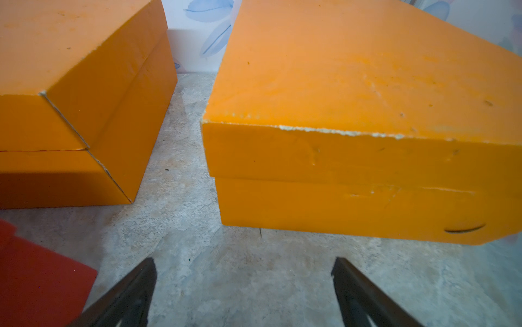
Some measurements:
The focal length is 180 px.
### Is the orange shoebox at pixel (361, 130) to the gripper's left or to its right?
Right, that's it.

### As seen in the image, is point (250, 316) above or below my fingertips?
In the image, point (250, 316) is below the fingertips.

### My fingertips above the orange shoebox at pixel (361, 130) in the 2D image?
No.

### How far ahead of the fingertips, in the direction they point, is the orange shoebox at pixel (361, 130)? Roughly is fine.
0.02 m.

